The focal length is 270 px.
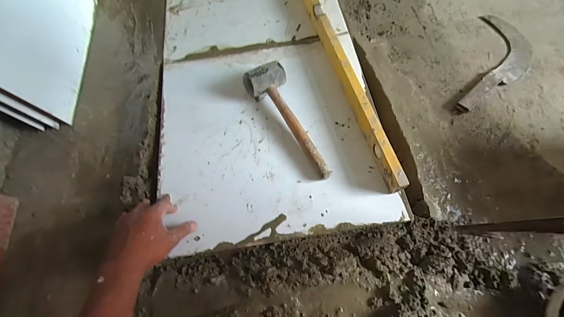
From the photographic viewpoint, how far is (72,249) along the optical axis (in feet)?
1.849

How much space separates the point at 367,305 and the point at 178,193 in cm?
40.9

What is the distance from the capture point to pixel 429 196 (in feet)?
1.715

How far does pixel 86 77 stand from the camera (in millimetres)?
730

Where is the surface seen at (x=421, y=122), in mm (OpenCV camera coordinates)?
(322, -83, 610)

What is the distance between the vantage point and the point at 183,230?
0.463m

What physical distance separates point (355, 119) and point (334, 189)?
0.173m

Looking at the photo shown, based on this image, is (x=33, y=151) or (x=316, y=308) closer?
(x=316, y=308)

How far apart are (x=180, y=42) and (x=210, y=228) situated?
0.506m

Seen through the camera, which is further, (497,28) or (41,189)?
(497,28)

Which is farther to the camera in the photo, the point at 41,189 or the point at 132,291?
the point at 41,189

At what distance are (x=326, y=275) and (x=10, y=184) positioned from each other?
0.709 meters

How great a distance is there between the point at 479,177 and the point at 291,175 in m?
0.398

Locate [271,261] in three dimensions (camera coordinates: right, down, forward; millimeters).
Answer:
(-19, 188, 487)

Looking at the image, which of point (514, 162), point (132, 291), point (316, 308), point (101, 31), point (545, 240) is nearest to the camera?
point (132, 291)

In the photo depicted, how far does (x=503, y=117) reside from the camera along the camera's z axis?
24.33 inches

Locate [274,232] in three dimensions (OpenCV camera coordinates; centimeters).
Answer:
(-1.5, 14.1, 50.4)

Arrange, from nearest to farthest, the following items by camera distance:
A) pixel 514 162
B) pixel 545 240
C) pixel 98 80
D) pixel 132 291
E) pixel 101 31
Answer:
pixel 132 291 < pixel 545 240 < pixel 514 162 < pixel 98 80 < pixel 101 31

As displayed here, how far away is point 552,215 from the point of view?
0.527 m

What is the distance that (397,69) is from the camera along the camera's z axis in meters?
0.686

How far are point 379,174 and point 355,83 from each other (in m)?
0.200

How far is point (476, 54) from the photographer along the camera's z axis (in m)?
0.697

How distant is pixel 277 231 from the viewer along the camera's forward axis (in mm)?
504
